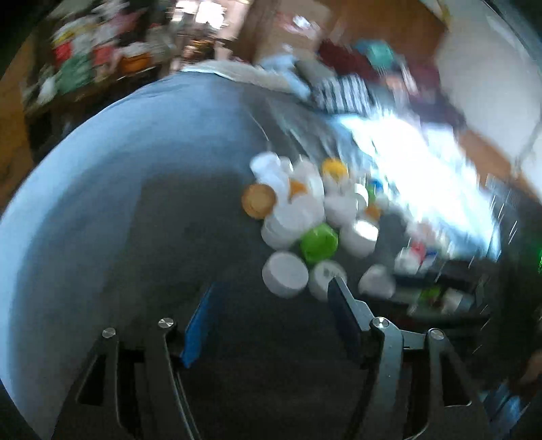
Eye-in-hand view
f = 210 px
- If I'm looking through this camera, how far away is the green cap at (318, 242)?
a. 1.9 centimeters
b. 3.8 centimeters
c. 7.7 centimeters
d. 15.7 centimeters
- d.
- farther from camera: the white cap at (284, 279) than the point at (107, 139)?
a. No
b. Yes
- a.
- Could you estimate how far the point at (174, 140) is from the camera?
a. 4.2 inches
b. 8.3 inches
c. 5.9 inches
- b.
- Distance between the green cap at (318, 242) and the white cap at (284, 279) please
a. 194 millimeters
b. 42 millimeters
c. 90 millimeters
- b.
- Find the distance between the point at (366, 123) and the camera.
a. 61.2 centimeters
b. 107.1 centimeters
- a.
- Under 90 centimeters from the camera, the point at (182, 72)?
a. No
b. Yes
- b.
